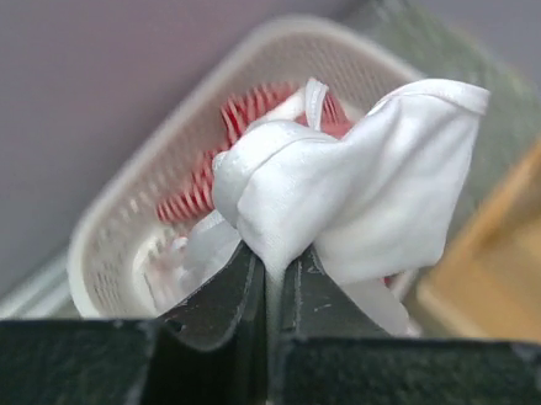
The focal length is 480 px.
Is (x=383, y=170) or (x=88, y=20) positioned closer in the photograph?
(x=383, y=170)

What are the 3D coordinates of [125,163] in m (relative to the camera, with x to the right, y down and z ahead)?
(-0.139, -0.038, 0.473)

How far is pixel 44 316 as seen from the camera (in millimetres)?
449

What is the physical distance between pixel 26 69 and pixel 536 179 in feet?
1.638

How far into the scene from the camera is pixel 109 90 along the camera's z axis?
0.375 meters

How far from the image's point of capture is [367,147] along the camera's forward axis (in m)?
0.127

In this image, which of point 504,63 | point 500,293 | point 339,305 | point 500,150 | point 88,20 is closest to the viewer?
point 339,305

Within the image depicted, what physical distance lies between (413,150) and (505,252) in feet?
1.383

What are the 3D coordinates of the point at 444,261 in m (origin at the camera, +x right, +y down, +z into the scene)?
(0.160, 0.054, 0.436)

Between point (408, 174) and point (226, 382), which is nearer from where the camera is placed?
point (226, 382)

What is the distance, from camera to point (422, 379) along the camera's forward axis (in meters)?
0.031

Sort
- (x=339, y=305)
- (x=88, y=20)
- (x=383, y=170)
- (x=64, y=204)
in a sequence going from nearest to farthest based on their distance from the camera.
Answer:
(x=339, y=305), (x=383, y=170), (x=88, y=20), (x=64, y=204)

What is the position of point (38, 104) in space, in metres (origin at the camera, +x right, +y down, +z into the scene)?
(-0.155, -0.066, 0.329)

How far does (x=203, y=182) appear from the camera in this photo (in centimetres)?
44.3

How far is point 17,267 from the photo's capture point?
0.461 meters

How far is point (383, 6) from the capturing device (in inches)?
24.39

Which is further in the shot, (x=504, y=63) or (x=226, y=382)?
(x=504, y=63)

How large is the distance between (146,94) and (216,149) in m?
0.096

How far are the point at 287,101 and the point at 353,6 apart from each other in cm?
26.5

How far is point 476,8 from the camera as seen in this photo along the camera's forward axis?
565 millimetres

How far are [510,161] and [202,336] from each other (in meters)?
0.557

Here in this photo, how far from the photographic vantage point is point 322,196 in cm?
12.1

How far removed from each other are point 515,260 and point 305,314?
485 mm
